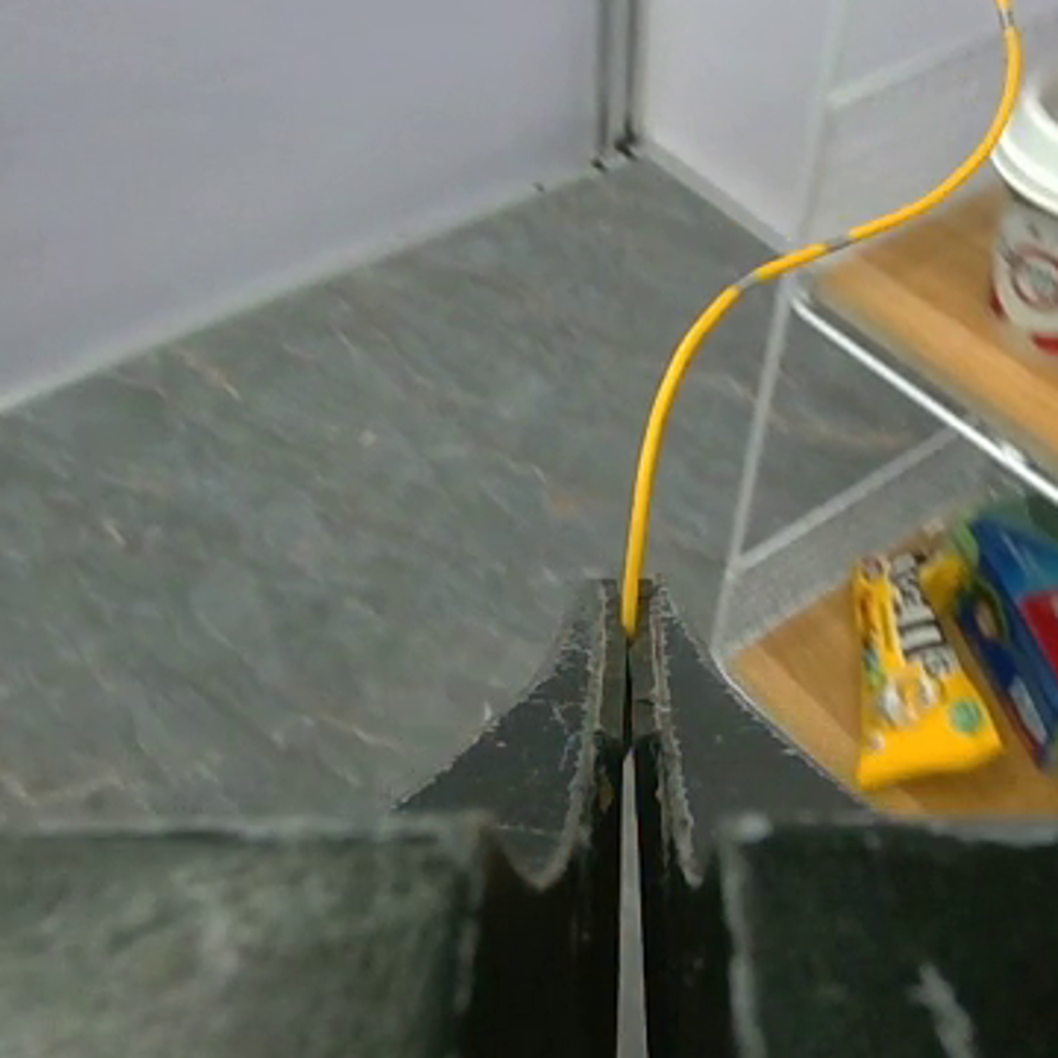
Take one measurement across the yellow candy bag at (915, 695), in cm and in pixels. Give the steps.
Real size ≈ 10.8 cm
Edge pixels: (888, 560), (931, 773)
Size in the image = √((931 - 888)² + (773 - 560)²) = 217 px
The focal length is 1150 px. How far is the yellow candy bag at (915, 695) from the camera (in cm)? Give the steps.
Distance from the camera = focal length × real size / size in the image = 1150 × 10.8 / 217 = 57.2 cm
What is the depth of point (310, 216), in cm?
83.6
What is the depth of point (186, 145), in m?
0.744
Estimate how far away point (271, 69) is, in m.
0.749
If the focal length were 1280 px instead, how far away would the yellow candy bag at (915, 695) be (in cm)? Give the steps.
Distance from the camera = focal length × real size / size in the image = 1280 × 10.8 / 217 = 63.7 cm
